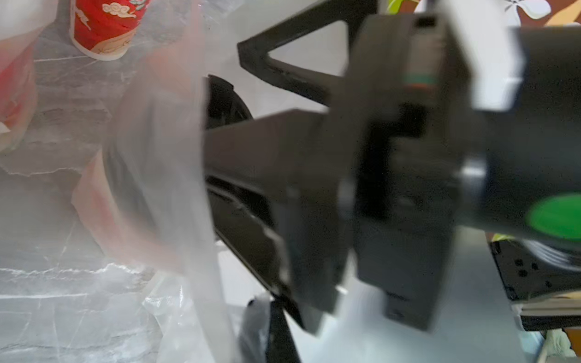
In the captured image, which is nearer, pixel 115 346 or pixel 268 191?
pixel 268 191

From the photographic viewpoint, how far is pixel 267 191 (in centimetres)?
7.2

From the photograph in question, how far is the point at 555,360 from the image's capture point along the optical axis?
0.698 meters

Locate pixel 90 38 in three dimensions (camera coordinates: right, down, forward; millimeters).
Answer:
(-198, -133, 277)

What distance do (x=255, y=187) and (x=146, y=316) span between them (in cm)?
26.0

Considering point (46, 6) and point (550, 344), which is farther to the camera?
point (550, 344)

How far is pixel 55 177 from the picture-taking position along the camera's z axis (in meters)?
0.257

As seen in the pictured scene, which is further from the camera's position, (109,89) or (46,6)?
(109,89)

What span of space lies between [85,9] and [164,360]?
30.0 cm

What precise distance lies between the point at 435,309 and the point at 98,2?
0.307 metres

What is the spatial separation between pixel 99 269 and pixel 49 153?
0.350 feet

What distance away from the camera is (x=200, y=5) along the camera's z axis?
40.5 centimetres

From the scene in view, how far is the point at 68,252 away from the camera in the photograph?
252mm

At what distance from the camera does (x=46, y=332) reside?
232 mm

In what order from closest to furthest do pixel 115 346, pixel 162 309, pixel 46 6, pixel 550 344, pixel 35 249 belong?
pixel 46 6 → pixel 35 249 → pixel 115 346 → pixel 162 309 → pixel 550 344

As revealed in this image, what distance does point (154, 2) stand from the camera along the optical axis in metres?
0.371

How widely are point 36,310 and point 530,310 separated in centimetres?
85.4

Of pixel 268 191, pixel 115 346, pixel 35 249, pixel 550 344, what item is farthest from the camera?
pixel 550 344

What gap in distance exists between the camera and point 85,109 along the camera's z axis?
286 millimetres

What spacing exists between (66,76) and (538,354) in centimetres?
94.0

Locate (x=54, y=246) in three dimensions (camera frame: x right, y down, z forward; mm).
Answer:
(-195, 50, 246)

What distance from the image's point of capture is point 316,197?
0.215 feet

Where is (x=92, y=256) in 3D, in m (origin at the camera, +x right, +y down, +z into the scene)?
(-0.172, 0.060, 0.262)
